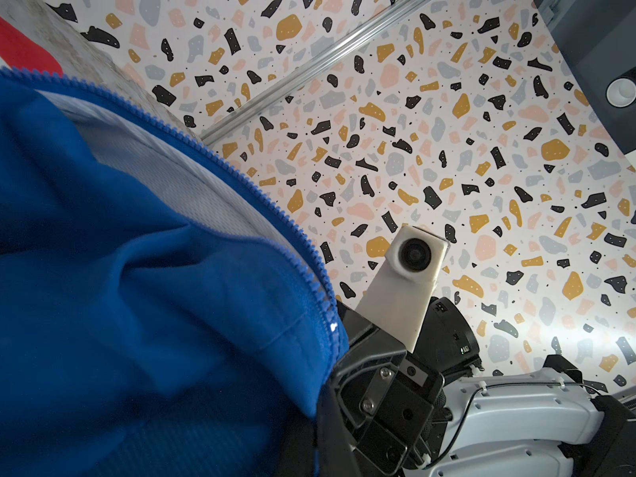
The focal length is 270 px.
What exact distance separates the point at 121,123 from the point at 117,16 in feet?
1.87

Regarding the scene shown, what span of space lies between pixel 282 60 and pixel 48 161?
77.6cm

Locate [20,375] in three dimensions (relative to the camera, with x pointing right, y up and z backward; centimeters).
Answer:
(-7.0, -3.0, -6.0)

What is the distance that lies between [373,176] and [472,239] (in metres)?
0.31

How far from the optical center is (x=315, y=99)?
781mm

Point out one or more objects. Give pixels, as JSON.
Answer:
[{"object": "teeth", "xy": [228, 162]}]

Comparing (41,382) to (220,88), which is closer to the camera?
(41,382)

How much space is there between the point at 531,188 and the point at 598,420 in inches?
23.40

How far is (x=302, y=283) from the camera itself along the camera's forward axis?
0.08 metres

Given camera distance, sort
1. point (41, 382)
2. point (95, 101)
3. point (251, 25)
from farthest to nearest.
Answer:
point (251, 25) > point (95, 101) > point (41, 382)

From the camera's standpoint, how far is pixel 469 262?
2.349 feet

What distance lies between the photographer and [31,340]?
63 mm

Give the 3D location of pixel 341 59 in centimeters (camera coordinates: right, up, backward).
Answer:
(6.6, 47.0, -77.5)

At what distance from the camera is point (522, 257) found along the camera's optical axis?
2.310ft

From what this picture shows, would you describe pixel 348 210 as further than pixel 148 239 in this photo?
Yes

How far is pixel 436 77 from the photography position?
75.2 centimetres

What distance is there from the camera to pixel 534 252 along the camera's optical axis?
70.2 centimetres

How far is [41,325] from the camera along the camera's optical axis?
6.5 cm
